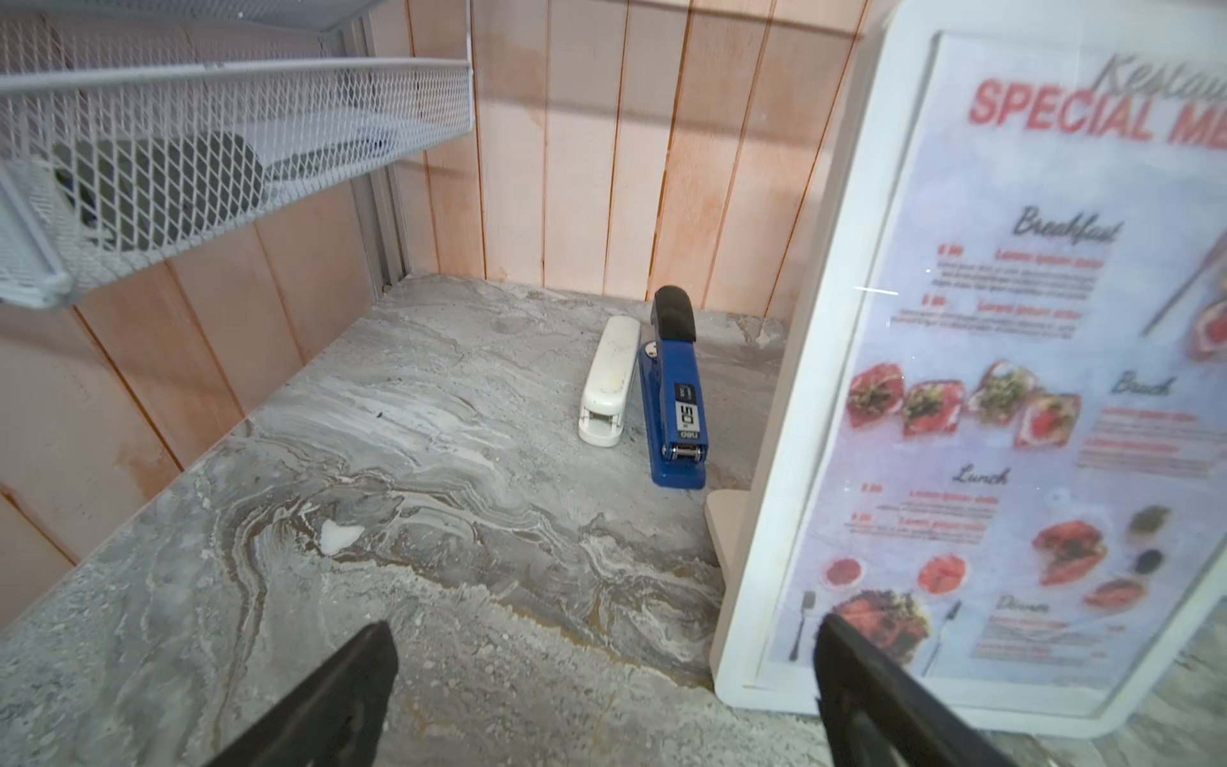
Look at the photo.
[request] How big is the blue stapler along its longest side? No need to be exact.
[reply] 144 mm end to end.
[request] What's the camera depth reading for the blue stapler? No need to be exact.
[reply] Around 253 mm.
